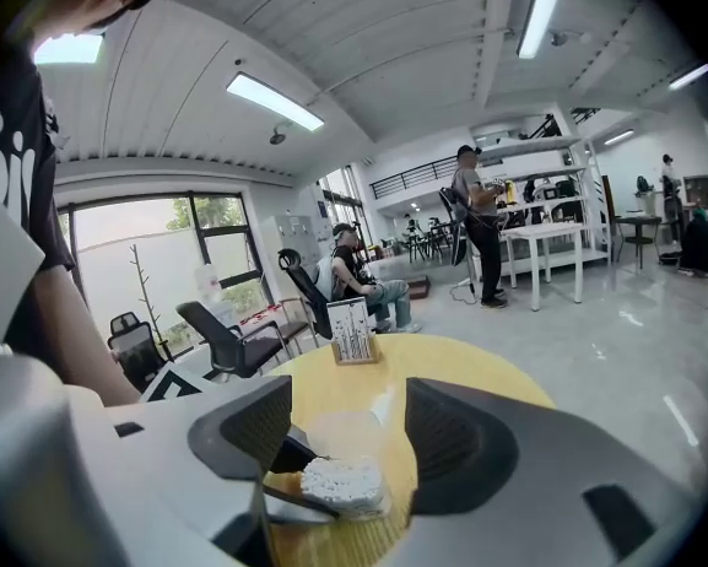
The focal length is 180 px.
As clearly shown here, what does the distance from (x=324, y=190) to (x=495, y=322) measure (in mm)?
4844

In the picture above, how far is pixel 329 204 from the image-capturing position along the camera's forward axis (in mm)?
4760

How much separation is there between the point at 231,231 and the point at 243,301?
3.927 ft

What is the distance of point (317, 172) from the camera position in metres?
3.44

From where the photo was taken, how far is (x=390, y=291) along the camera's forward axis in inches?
66.64

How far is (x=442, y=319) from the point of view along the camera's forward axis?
1.91 metres

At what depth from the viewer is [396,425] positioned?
0.22m

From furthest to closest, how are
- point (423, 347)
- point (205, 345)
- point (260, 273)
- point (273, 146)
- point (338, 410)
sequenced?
point (260, 273) > point (273, 146) > point (205, 345) > point (423, 347) > point (338, 410)

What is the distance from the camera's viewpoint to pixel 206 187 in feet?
7.11

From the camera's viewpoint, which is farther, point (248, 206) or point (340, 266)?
point (248, 206)

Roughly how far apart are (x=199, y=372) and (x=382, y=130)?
4592 millimetres

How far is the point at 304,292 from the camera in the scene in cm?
162.2

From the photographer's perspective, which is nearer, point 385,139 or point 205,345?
point 205,345

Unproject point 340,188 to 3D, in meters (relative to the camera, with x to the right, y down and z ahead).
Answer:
(-0.351, -2.564, 4.677)

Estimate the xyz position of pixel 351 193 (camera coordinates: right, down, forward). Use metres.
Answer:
(-0.056, -2.404, 4.664)

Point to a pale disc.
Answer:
(338,432)

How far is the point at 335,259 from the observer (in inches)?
54.35

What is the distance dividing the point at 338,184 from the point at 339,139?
193.7 cm

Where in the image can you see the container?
[341, 484]
